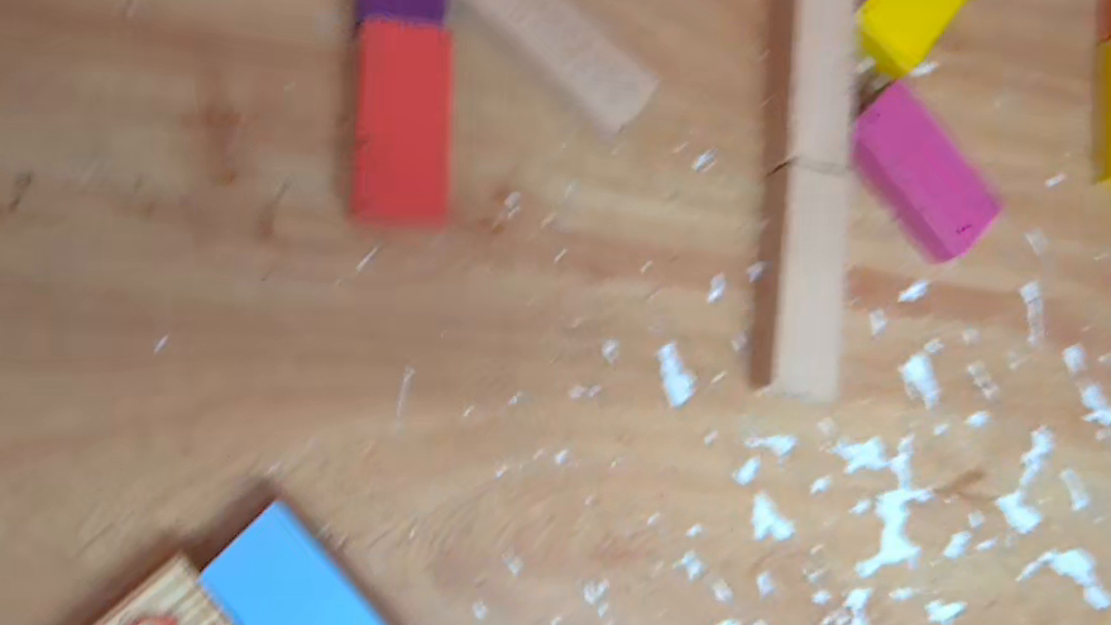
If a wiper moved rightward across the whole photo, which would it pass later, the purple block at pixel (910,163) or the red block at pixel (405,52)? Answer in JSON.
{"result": "the purple block"}

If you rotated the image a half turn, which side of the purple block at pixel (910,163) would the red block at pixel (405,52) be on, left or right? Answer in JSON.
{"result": "right"}

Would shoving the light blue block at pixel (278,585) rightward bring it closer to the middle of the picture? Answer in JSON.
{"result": "yes"}

